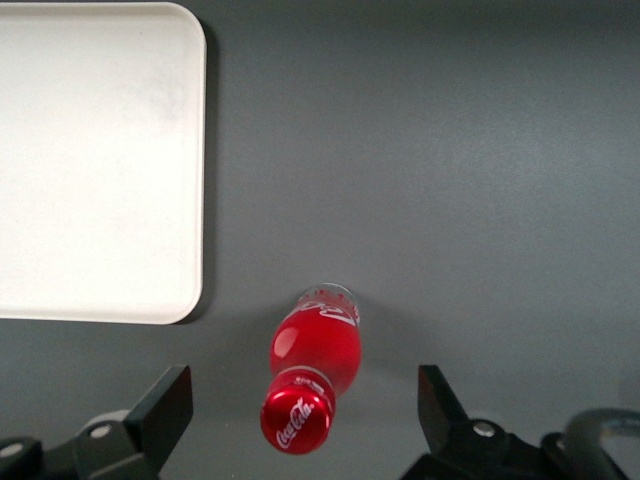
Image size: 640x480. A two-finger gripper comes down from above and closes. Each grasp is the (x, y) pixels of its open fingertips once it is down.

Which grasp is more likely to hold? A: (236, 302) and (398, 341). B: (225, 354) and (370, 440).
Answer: B

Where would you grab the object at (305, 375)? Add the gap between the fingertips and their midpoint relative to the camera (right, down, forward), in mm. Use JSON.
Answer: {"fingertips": [[248, 374], [356, 402]], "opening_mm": 50, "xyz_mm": [-10, 67, 173]}

